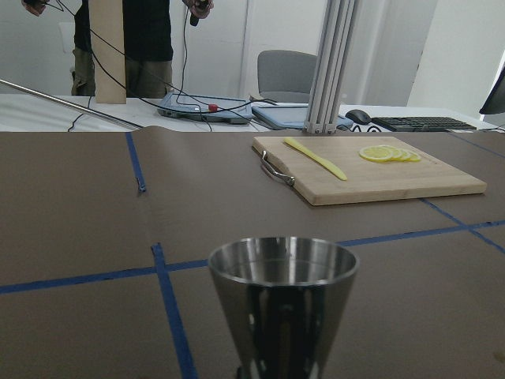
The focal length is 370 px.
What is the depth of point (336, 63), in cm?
72.7
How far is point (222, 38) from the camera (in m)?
2.524
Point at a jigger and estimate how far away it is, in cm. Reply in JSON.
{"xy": [282, 305], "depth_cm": 16.2}
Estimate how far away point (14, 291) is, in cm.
29.5
